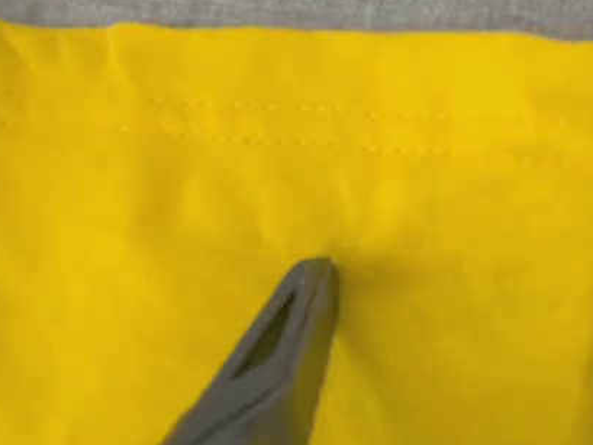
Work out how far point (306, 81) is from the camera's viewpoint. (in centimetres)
Close to 12.4 cm.

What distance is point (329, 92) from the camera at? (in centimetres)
That's 12.2 cm.

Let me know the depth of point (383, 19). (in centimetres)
The depth is 13.0 cm.

